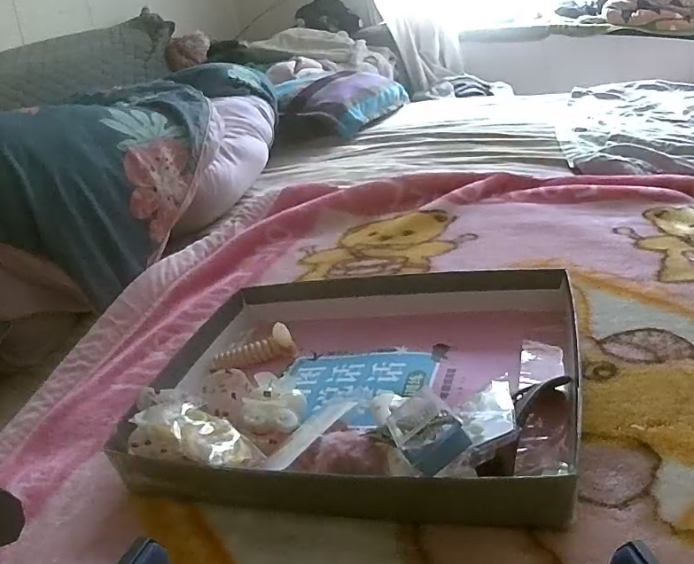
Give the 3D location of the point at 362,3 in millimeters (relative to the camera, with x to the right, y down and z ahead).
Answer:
(55, -1475, 2588)

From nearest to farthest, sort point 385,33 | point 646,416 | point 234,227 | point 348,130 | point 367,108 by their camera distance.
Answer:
1. point 646,416
2. point 234,227
3. point 348,130
4. point 367,108
5. point 385,33

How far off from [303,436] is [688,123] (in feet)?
3.699

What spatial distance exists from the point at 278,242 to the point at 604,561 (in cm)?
57.5

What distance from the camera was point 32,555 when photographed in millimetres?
295

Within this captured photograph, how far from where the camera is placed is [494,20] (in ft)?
8.539

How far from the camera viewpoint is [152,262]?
0.650 metres

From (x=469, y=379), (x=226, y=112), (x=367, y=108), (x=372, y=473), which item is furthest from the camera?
(x=367, y=108)

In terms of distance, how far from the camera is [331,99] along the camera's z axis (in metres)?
1.371

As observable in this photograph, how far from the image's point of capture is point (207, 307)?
589 mm

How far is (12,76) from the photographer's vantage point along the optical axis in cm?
142.2

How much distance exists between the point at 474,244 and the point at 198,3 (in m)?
2.509

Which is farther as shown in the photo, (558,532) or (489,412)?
(489,412)

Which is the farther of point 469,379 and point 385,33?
point 385,33

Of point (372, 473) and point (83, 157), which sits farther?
point (83, 157)

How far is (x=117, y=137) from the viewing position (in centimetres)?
63.6

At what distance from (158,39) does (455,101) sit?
1217 mm

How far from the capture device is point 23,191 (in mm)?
524

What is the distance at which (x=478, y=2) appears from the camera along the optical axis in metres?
2.665

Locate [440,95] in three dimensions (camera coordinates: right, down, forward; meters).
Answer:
(0.400, -0.860, 2.350)

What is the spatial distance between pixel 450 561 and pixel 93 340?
0.469 metres

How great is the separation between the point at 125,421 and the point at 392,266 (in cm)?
31.4

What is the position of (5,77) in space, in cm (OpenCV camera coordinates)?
(-107.3, -70.6, 139.8)
